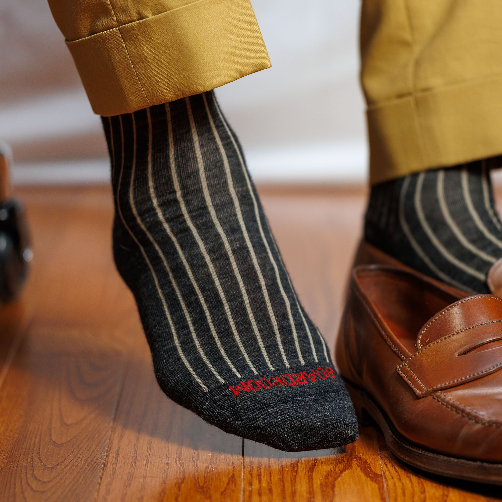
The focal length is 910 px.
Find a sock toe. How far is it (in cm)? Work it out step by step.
Location: (290, 416)
Opposite edges: (202, 416), (356, 419)
Size in the image = √((356 - 202)² + (419 - 416)²) = 154 px
Real size ≈ 8.3 cm
Depth = focal length × real size / size in the image = 910 × 8.3 / 154 = 49.0 cm
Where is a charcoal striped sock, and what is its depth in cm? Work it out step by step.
Location: (218, 282)
Opposite edges: (138, 112), (293, 448)
Size in the image = √((293 - 138)² + (448 - 112)²) = 370 px
Real size ≈ 21.6 cm
Depth = focal length × real size / size in the image = 910 × 21.6 / 370 = 53.1 cm
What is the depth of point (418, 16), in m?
0.610
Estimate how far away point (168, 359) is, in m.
0.518
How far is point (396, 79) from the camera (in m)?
0.621
